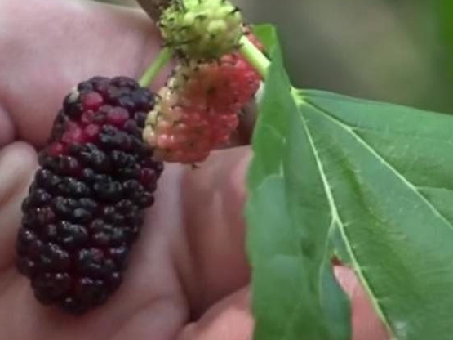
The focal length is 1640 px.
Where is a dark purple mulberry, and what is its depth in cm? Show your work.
Location: (88, 194)
Opposite edges: (59, 306), (119, 77)
Span in pixels = sqrt((119 - 59)^2 + (306 - 77)^2) = 237 px
Physical span: about 3.1 cm
Distance from the camera = focal length * physical span / span in pixels = 1640 * 3.1 / 237 = 21.5 cm
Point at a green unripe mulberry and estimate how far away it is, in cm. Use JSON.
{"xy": [201, 24], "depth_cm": 18.7}
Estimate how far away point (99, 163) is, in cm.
21.1
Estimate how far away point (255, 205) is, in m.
0.168
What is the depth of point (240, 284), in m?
0.228
